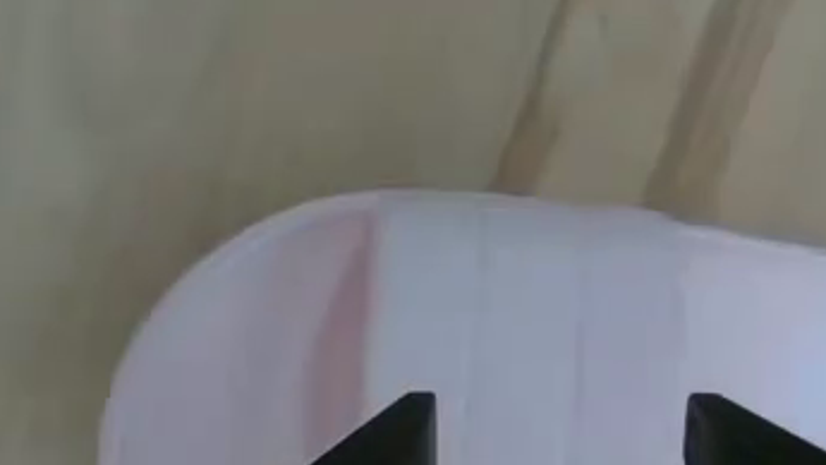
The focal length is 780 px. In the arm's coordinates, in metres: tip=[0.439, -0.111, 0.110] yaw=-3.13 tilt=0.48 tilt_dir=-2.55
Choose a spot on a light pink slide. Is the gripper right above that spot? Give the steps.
Light pink slide: at (530, 389)
Spot straight below the gripper: (429, 361)
Offset right in the picture ~ 0.022 m
Offset up in the picture ~ -0.007 m
Picture right, in the arm's axes = (cos(yaw), sin(yaw)) = (cos(-3.13), sin(-3.13)) = (-1.000, -0.012)
Picture up, in the arm's axes = (-sin(yaw), cos(yaw)) = (0.012, -1.000)
Move = offset right * picture right + offset up * picture up = 0.022 * (-1.000, -0.012) + (-0.007) * (0.012, -1.000) = (-0.022, 0.007) m
Target = tip + move = (0.439, -0.111) + (-0.022, 0.007) = (0.417, -0.104) m
Distance to move = sqrt((-0.022)**2 + 0.007**2) = 0.023 m
Lined up (within 0.02 m)? 0.023 >= 0.02, so no
